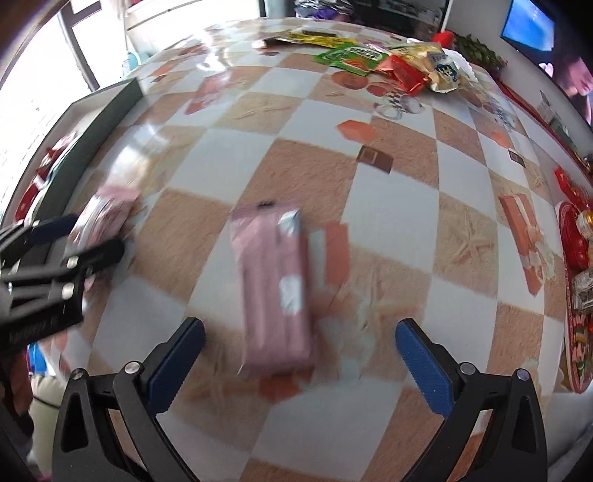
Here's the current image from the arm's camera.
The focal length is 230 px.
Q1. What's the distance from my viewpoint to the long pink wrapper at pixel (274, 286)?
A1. 10.6 centimeters.

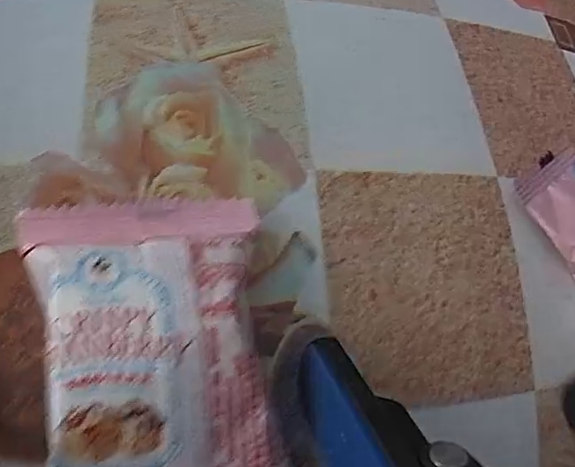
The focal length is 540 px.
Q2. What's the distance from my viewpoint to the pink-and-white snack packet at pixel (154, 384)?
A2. 9.9 centimeters.

